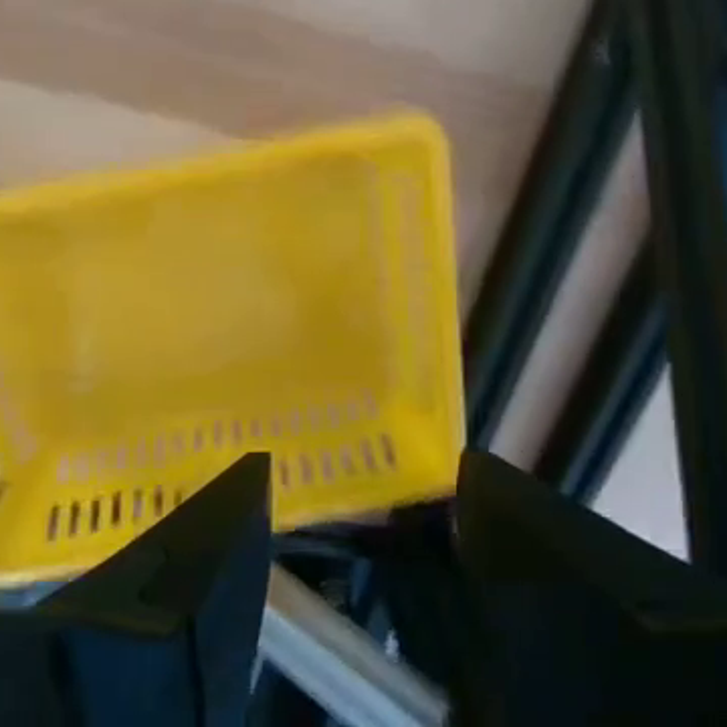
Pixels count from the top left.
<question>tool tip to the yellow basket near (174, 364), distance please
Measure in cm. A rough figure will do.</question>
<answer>12</answer>
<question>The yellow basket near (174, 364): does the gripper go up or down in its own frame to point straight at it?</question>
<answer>down</answer>
